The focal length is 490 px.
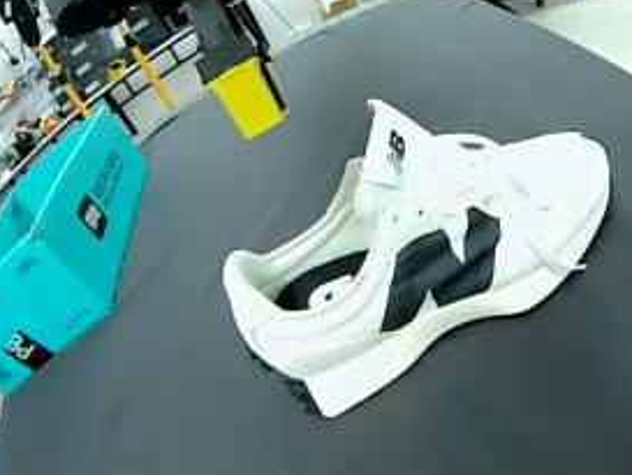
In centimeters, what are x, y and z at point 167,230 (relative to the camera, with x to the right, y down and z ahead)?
(-20.9, -1.5, 66.5)

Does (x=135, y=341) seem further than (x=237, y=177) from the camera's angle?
No

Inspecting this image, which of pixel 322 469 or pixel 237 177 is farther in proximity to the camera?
pixel 237 177

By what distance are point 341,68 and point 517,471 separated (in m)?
0.70

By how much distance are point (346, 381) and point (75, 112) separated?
9.768 feet

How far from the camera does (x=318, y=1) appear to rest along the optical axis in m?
2.64

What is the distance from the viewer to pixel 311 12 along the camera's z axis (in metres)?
3.11

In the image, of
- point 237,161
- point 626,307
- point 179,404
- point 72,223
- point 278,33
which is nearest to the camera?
point 626,307

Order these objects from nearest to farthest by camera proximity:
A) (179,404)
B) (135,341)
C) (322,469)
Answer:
1. (322,469)
2. (179,404)
3. (135,341)

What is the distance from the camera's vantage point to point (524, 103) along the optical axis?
483 mm

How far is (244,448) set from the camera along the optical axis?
0.35 metres

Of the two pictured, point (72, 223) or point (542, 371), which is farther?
point (72, 223)

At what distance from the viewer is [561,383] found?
257 millimetres

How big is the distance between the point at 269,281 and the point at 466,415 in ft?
0.51

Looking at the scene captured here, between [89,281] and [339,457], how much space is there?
0.43m

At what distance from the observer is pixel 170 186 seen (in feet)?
2.54

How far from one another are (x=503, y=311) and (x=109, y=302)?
0.51 m

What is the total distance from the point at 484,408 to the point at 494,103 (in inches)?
14.23

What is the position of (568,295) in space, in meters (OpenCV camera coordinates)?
(0.169, 0.037, 0.297)

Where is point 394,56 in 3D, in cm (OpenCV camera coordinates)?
(10.7, -28.5, 72.8)

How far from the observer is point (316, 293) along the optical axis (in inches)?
12.84

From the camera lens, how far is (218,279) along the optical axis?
1.694 ft

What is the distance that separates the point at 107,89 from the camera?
2695mm
